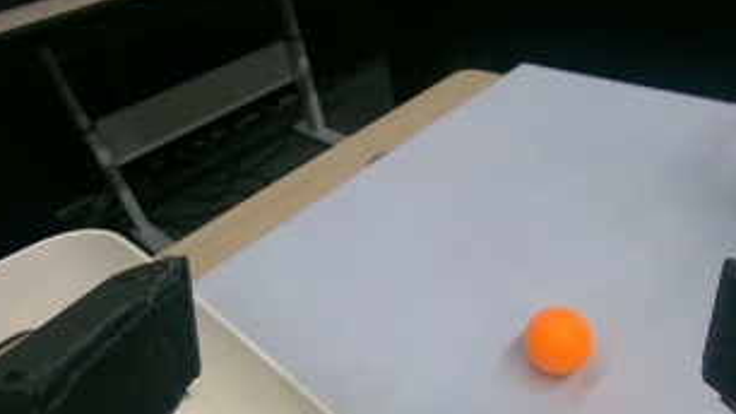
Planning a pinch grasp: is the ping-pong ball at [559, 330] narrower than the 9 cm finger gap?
yes
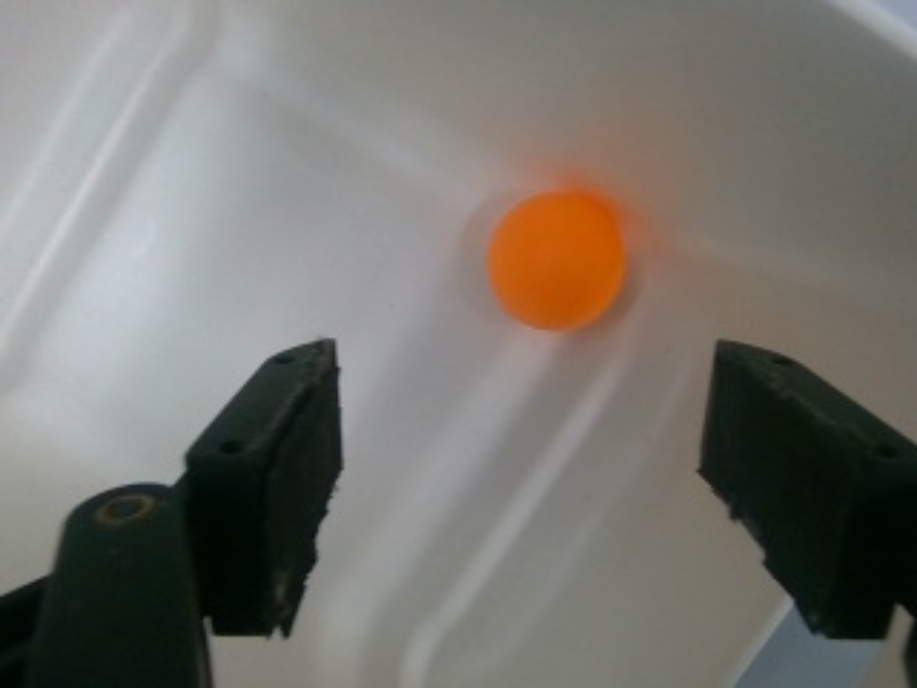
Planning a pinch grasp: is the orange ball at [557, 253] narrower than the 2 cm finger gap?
no
